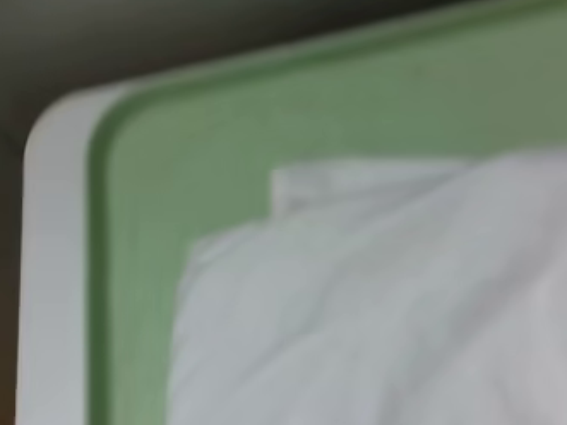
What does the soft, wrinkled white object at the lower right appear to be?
It appears to be a piece of white cloth or similar soft, folded material.

What distance separates the tray at 132,357 from the camera? Reply in plain English.
The distance from the camera to the tray at 132,357 comes out to 17.3 in.

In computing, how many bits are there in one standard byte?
There are eight bits in a standard byte.

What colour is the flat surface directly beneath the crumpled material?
Light green

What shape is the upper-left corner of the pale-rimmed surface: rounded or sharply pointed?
Rounded

